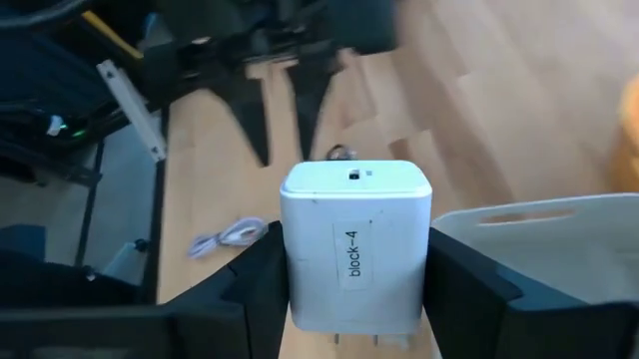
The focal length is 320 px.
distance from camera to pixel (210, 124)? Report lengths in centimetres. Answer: That's 47.8 centimetres.
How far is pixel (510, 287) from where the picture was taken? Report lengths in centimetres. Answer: Estimated at 6.4 centimetres.
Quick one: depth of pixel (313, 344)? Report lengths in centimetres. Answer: Close to 29.8 centimetres.
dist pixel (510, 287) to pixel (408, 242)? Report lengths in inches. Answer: It's about 1.0 inches.
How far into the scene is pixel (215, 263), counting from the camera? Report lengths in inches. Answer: It's roughly 14.8 inches from the lens.
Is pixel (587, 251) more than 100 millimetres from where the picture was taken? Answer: yes
